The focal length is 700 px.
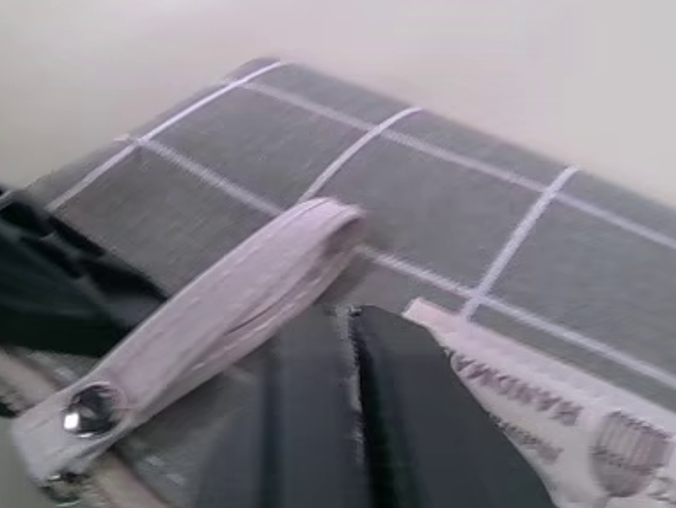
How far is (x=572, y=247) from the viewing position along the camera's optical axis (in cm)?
13.5

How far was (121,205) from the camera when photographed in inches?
5.24

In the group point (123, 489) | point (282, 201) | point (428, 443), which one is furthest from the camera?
point (282, 201)

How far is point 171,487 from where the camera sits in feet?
0.303

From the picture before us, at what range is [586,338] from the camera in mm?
120

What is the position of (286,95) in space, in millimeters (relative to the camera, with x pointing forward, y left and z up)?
(163, 12, 37)

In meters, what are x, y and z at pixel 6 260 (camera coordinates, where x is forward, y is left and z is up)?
(0.098, 0.048, -0.001)

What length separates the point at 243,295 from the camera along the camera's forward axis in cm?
10.9

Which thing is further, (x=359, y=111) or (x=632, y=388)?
(x=359, y=111)

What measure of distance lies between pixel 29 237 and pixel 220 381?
0.037 m

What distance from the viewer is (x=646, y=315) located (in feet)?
0.411

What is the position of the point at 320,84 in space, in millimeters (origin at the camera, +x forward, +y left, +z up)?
(171, 5, 41)

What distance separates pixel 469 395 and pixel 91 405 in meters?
0.052

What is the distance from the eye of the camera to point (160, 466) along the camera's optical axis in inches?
3.73

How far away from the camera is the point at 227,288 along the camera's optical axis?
10.9 cm

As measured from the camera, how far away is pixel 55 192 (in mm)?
135

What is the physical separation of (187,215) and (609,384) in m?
0.079

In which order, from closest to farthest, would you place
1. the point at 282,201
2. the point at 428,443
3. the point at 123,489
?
1. the point at 428,443
2. the point at 123,489
3. the point at 282,201

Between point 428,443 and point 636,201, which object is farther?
point 636,201

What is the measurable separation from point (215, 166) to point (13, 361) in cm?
5.9

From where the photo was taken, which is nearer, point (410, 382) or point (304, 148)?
point (410, 382)

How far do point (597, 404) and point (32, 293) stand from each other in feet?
0.283

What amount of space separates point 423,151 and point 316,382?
3.42 inches
